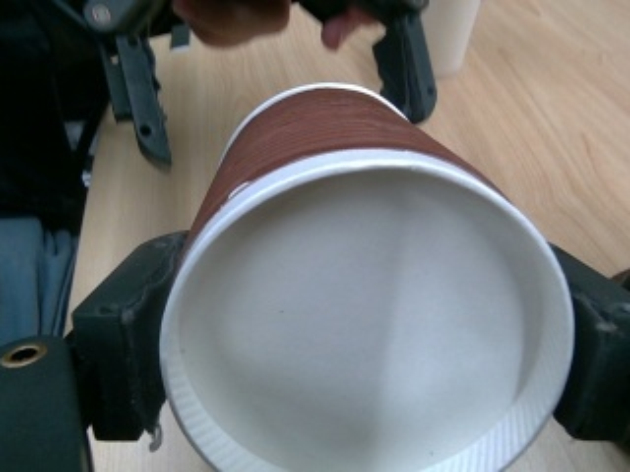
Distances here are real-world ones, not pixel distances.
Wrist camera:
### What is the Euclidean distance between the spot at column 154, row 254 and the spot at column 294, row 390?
0.04m

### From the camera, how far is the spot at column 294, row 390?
0.07m

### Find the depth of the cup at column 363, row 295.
0.07m

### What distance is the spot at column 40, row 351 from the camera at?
0.06m

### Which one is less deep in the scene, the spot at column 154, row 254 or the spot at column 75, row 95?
the spot at column 154, row 254

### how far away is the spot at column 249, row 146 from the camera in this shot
0.08m

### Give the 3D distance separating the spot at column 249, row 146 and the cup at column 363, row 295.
0.04m

